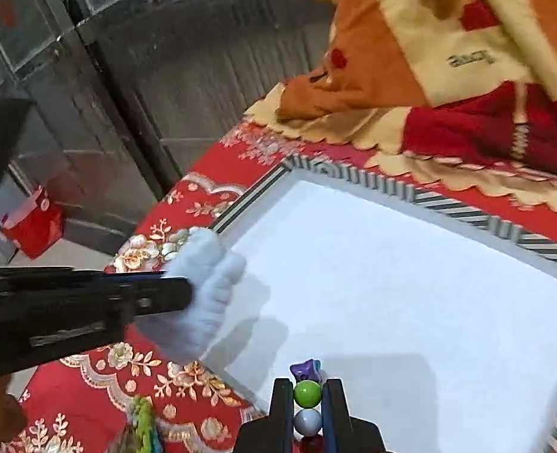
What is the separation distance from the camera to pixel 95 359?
1.058 feet

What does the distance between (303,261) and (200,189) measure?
0.652 ft

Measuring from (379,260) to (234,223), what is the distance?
148 millimetres

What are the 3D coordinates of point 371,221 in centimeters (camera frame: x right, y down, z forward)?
(8.8, -0.6, 34.6)

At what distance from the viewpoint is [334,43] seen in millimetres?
480

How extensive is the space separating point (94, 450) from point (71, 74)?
3.771 ft

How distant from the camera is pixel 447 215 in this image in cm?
30.5

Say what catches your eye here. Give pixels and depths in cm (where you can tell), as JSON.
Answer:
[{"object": "orange patterned blanket", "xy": [505, 23], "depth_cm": 34.9}, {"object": "multicoloured bead bracelet", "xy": [306, 395]}]

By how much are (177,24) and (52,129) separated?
3.353 feet

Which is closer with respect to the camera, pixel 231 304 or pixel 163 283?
pixel 163 283

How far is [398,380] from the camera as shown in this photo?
231mm

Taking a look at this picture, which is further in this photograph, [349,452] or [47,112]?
[47,112]

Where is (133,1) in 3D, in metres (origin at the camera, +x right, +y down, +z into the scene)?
(-0.378, -0.610, 0.789)

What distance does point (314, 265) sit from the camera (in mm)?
326

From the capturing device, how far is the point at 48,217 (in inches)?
83.96

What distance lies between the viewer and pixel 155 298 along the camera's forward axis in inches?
7.31

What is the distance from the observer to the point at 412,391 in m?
0.222

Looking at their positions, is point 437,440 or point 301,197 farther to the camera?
point 301,197
